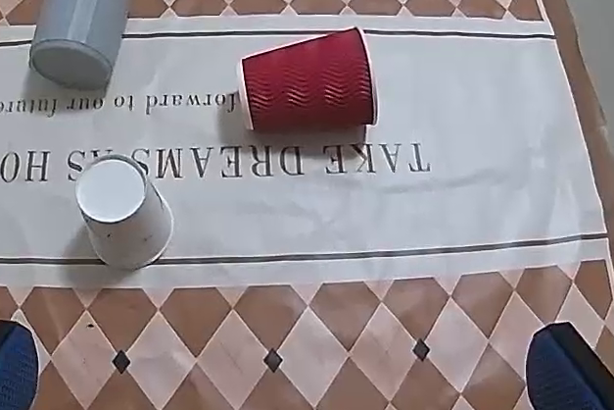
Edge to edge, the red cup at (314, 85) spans 0.075 meters.
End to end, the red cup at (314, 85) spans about 0.106 meters.
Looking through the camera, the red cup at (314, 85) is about 0.484 meters away.
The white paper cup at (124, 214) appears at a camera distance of 0.411 meters.
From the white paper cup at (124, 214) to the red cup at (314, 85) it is 0.182 meters.
